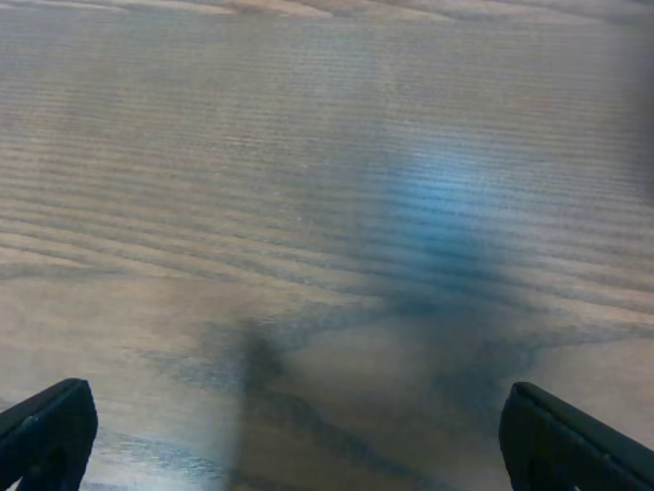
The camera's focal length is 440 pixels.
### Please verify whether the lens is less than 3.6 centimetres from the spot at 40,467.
Nope

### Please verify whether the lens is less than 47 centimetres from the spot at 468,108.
Yep

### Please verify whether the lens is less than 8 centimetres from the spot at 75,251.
Nope

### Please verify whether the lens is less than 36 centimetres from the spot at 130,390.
Yep

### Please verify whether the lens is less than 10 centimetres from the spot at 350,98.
Nope

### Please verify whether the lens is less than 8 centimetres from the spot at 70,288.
Nope

